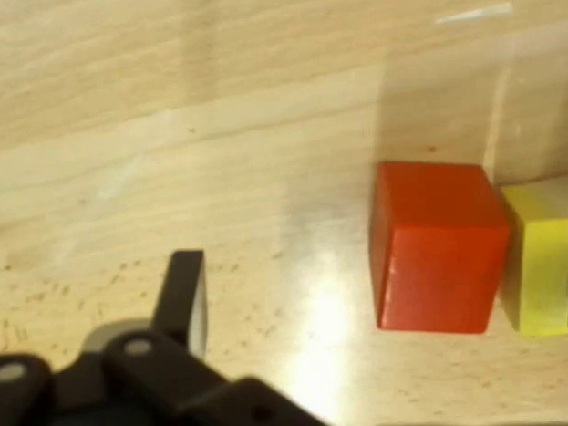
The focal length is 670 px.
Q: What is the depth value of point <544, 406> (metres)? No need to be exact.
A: Point <544, 406> sits 0.22 metres from the camera.
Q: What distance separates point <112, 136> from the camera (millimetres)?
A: Along the camera's viewing axis, point <112, 136> is 180 millimetres out.
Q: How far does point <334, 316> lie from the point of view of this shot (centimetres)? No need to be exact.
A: Seen from the camera, point <334, 316> lies at a depth of 21 centimetres.
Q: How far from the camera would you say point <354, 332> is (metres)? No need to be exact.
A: The z-distance from the camera to point <354, 332> is 0.21 metres.
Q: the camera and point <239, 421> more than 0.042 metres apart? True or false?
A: True.
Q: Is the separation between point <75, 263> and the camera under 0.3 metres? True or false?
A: True.
